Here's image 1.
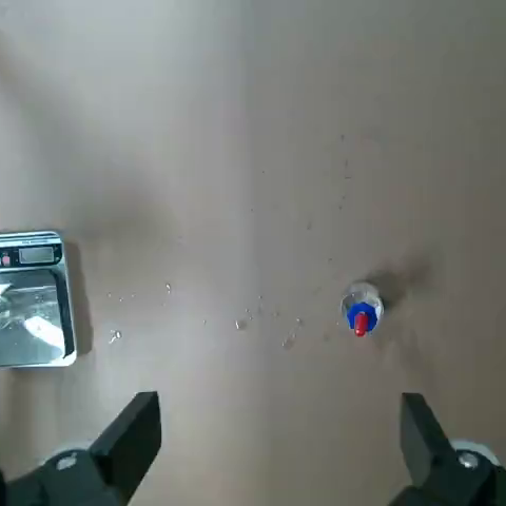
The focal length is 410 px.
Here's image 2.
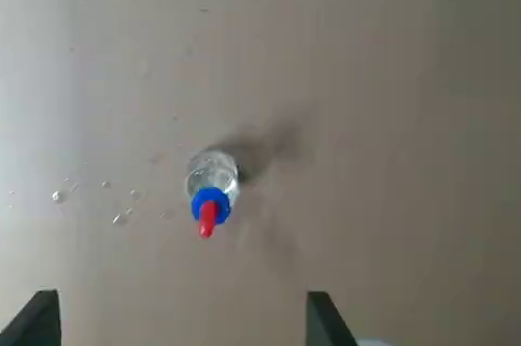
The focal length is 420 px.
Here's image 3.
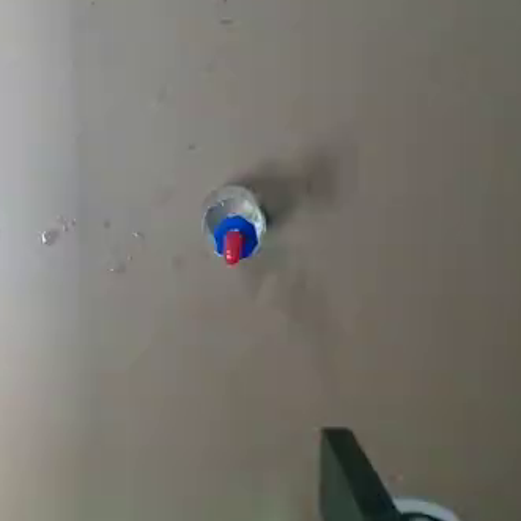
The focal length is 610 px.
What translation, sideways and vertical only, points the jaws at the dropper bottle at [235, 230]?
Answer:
Right 5 centimetres and up 1 centimetre
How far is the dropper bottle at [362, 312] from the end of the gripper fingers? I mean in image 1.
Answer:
33 centimetres
